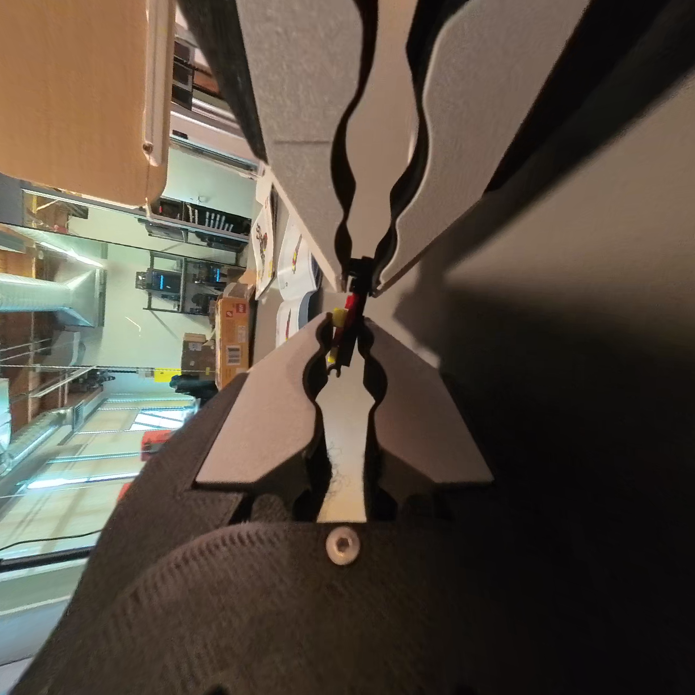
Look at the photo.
What is the depth separation between point [525, 521] and point [286, 286], the farther of the two (metres)? Digits only.
=> 0.255
is point [594, 239] closer than 0.04 metres to the camera
True or false?
=> false
At what distance from the camera does point [371, 206] appear (metres)? Digits only.
=> 0.184
From this vantage point, how far off is point [394, 0] (metres)? Digits only.
=> 0.177
I'd like the distance from the camera to point [337, 245]. Answer in metres. Digits only.
=> 0.105
